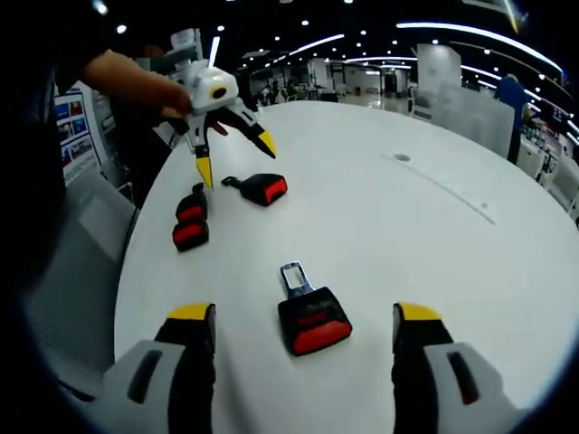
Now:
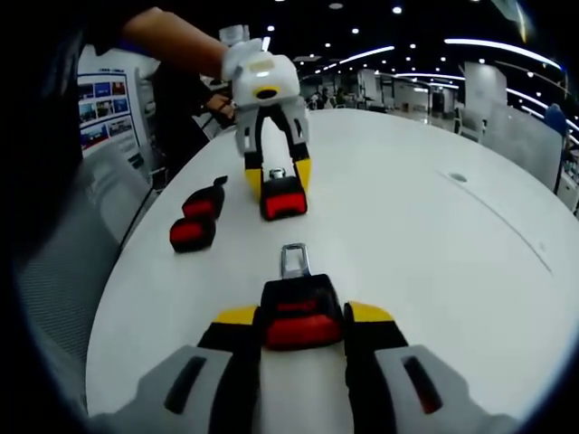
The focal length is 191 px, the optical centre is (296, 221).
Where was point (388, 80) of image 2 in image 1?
[339, 67]
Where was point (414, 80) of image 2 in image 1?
[365, 63]
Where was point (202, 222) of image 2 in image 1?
[198, 223]
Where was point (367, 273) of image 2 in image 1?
[332, 238]
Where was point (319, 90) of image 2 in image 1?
[270, 84]
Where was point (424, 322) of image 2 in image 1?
[380, 264]
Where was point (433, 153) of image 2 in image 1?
[382, 137]
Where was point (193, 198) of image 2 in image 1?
[183, 205]
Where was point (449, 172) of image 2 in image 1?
[394, 153]
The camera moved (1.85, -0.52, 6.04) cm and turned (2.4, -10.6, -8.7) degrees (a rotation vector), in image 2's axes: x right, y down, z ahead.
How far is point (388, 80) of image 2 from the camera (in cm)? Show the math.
Same point in image 1: (339, 67)
Lens distortion: too large to triangulate
Estimated depth ≈ 421.1 cm
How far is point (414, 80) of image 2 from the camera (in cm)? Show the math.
Same point in image 1: (365, 63)
Lens distortion: too large to triangulate
Estimated depth ≈ 372.0 cm
